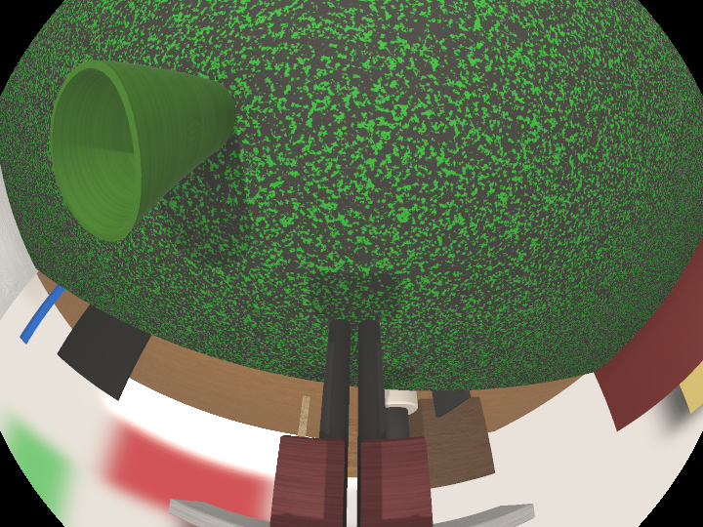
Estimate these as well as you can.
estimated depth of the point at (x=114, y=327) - 45.0in
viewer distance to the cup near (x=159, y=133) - 2.2in
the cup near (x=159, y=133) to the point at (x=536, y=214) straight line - 9.2in
